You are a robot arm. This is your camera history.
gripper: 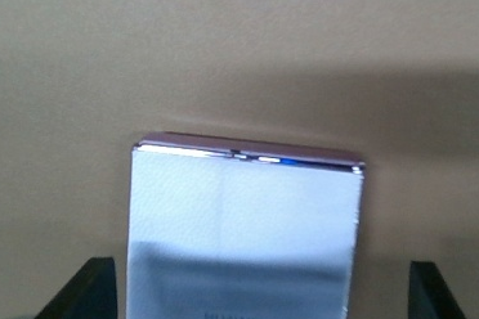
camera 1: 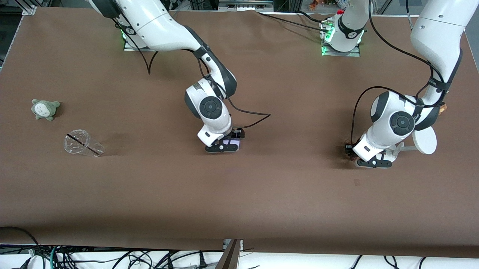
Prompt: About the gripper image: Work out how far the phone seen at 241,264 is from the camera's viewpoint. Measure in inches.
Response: Roughly 6.5 inches.

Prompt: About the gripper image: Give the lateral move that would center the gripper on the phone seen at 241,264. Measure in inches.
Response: Best guess: 0.3 inches to the left.

